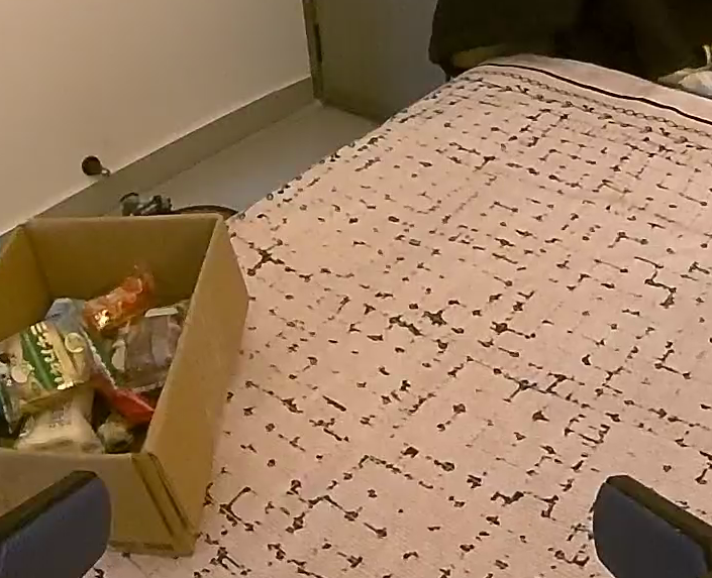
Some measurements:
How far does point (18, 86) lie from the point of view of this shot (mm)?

About 1300 mm.

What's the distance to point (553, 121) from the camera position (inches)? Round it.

About 27 in.

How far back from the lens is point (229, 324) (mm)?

About 460 mm.

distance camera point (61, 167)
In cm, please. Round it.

About 144 cm.

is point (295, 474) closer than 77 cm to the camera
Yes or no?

Yes.

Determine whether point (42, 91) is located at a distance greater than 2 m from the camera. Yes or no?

No.

